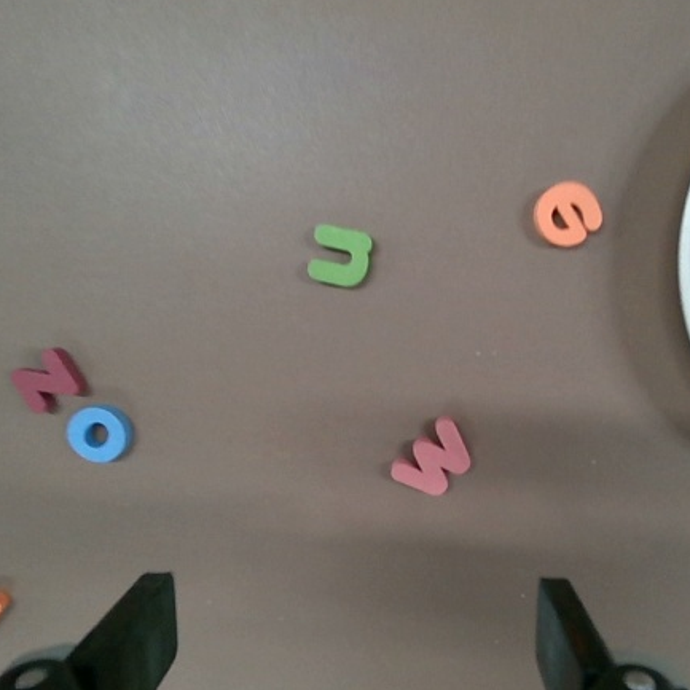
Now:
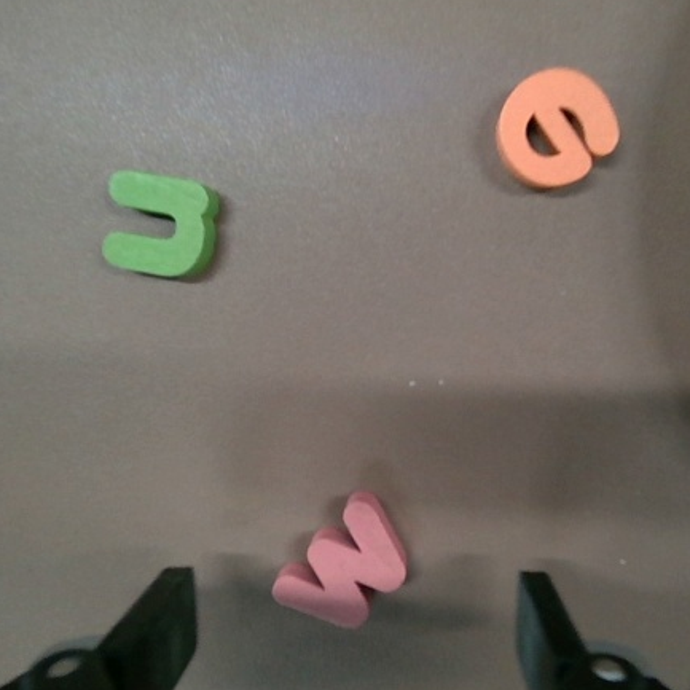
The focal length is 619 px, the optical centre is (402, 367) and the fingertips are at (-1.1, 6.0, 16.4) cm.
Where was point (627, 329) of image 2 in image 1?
[602, 326]
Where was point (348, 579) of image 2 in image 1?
[436, 465]
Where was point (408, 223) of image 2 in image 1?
[480, 261]
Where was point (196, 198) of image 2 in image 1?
[365, 242]
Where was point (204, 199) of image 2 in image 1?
[369, 244]
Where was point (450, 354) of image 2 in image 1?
[500, 337]
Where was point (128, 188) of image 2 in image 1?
[325, 235]
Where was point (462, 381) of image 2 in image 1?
[507, 353]
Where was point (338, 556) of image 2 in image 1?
[431, 452]
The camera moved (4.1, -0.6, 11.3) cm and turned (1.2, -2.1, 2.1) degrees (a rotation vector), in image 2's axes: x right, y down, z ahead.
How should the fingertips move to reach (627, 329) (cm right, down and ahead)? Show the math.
Same point in image 1: (602, 326)
Lens distortion: small
Without the rotation = (602, 326) rotated by (-1.2, 2.1, -2.1) degrees = (626, 331)
Parallax in y = 331 − 329 = 2 px, too small to triangulate
Depth ≈ 15.2 cm
Right of the camera = (x − centre x) × depth ÷ focal length = (627 − 402) × 15.2 ÷ 619 = 5.5 cm
Down from the camera = (y − centre y) × depth ÷ focal length = (329 − 367) × 15.2 ÷ 619 = -0.9 cm
Offset = (right, down, depth) − fingertips = (5.5, -0.9, 15.2) − (-1.1, 6.0, 16.4) = (6.6, -6.9, -1.2) cm
If I closed now, would that point be between the fingertips? no
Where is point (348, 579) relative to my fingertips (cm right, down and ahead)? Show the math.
Same point in image 1: (436, 465)
Lens distortion: small
Without the rotation = (436, 465) rotated by (-1.2, 2.1, -2.1) degrees = (463, 477)
Parallax in x = 463 − 348 = 115 px
Pixels from centre = 463 − 402 = 61 px
Depth = (focal length × move right − pixels from centre × move ahead) ÷ parallax = (619 × 4.1 − 61 × 11.3) ÷ 115 = (2537.9 − 689.3) ÷ 115 = 1848.6 ÷ 115 = 16.1 cm
Right of the camera = (x − centre x) × depth ÷ focal length = (348 − 402) × 16.1 ÷ 619 = -1.4 cm
Down from the camera = (y − centre y) × depth ÷ focal length = (579 − 367) × 16.1 ÷ 619 = 5.5 cm
Offset = (right, down, depth) − fingertips = (-1.4, 5.5, 16.1) − (-1.1, 6.0, 16.4) = (-0.3, -0.5, -0.3) cm
If I closed now, would that point be between the fingertips? yes
